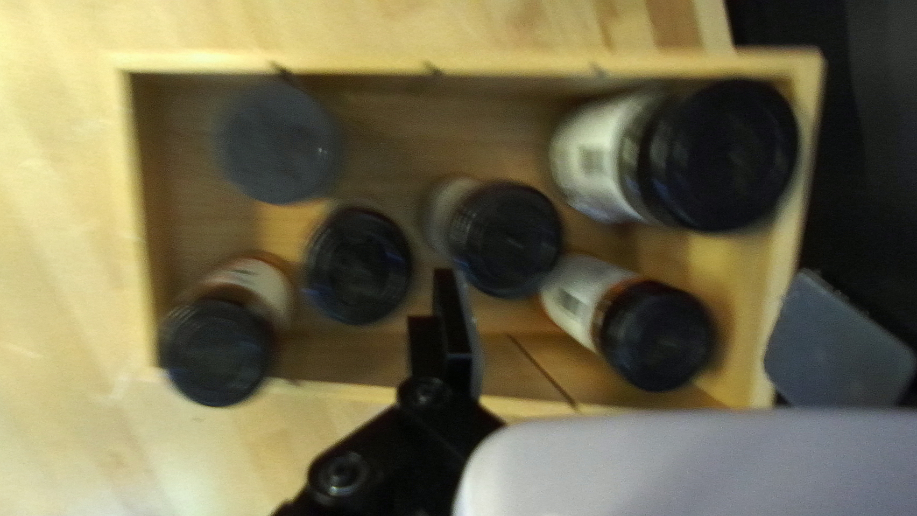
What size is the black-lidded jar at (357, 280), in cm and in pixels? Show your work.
True size ≈ 4.5 cm
Opposite edges: (353, 324), (365, 207)
Size in the image = √((365 − 353)² + (324 − 207)²) = 118 px
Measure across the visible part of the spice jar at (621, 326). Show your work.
True size ≈ 3.9 cm
Opposite edges: (600, 354), (657, 281)
Size in the image = √((657 − 600)² + (354 − 281)²) = 93 px
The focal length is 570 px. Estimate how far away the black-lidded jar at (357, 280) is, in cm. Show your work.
Distance from the camera = focal length × true size ÷ size in the image = 570 × 4.5 ÷ 118 = 21.7 cm
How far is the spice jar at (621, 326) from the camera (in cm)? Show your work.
Distance from the camera = focal length × true size ÷ size in the image = 570 × 3.9 ÷ 93 = 23.9 cm
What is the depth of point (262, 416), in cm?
34.5
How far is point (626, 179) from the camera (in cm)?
22.0
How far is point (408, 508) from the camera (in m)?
0.114
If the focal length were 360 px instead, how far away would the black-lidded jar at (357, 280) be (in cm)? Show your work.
Distance from the camera = focal length × true size ÷ size in the image = 360 × 4.5 ÷ 118 = 13.7 cm
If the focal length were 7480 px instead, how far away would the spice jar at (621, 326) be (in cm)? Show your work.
Distance from the camera = focal length × true size ÷ size in the image = 7480 × 3.9 ÷ 93 = 313.7 cm
